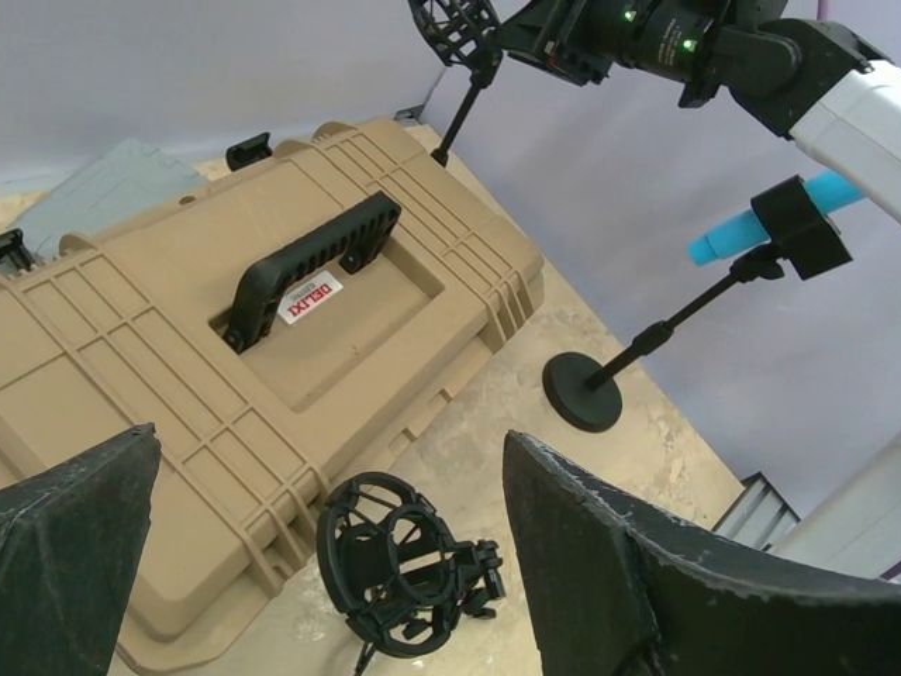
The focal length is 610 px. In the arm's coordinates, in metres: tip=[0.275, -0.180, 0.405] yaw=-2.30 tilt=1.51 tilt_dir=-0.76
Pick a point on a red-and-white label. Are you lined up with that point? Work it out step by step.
Red-and-white label: at (316, 292)
Spot straight below the gripper: (210, 630)
Gap right in the picture ≈ 0.040 m
Gap up in the picture ≈ 0.225 m
Picture right, in the arm's axes = (cos(yaw), sin(yaw)) = (cos(-2.30), sin(-2.30)) = (-0.666, -0.746)
Picture up, in the arm's axes = (-sin(yaw), cos(yaw)) = (0.746, -0.666)
Move = gap right × picture right + gap up × picture up = 0.040 × (-0.666, -0.746) + 0.225 × (0.746, -0.666) = (0.141, -0.180) m
Target = tip + move = (0.275, -0.180) + (0.141, -0.180) = (0.416, -0.360) m
Length of the move = √(0.141² + (-0.180)²) = 0.229 m
Lined up (within 0.02 m)? 0.229 ≥ 0.02, so no
